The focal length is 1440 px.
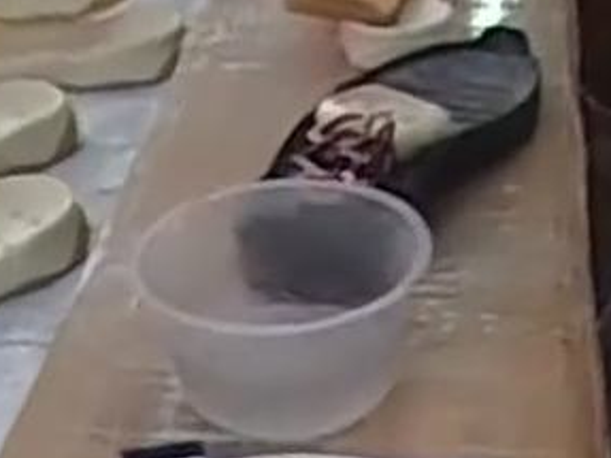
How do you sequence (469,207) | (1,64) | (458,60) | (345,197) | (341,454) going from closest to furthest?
(341,454), (345,197), (469,207), (458,60), (1,64)

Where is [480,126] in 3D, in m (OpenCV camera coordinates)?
(0.107, -0.062, 0.891)

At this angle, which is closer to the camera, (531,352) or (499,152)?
(531,352)

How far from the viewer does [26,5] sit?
1.18 meters

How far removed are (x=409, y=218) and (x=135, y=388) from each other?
0.522 feet

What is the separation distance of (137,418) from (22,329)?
168 millimetres

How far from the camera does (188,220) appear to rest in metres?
0.72

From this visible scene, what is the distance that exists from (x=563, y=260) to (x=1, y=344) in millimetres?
321

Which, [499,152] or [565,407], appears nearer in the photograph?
[565,407]

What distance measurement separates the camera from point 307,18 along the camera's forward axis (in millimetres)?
1030

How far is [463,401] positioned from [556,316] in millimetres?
98

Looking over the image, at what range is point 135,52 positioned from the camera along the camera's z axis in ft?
3.71

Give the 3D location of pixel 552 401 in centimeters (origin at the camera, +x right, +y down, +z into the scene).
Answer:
(11.8, 8.2, 68.9)

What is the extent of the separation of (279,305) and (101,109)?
390 millimetres

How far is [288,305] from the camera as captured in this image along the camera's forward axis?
2.484 ft

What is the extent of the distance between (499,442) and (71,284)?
0.32 metres

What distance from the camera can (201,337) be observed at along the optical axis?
2.090 ft

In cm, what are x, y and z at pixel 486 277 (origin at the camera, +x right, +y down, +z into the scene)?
(9.8, 2.7, 78.1)

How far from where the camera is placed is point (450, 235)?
31.99 inches

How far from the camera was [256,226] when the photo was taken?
28.79 inches

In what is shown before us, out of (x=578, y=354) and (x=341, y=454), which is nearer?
(x=341, y=454)

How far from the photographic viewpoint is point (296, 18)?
103.6cm

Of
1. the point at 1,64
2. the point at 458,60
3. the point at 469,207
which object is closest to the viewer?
the point at 469,207
